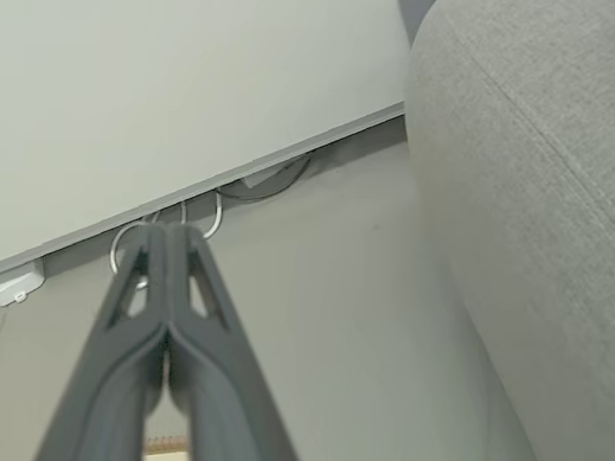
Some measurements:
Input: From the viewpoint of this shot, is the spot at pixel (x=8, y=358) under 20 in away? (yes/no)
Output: No.
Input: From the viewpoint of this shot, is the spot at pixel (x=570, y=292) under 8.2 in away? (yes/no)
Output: No.
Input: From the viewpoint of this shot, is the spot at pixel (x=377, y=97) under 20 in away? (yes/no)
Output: No.
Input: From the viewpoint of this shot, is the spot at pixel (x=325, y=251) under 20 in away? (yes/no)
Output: No.
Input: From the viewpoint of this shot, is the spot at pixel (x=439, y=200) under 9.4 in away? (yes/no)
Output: No.
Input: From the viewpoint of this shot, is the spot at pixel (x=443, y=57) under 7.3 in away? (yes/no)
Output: No.
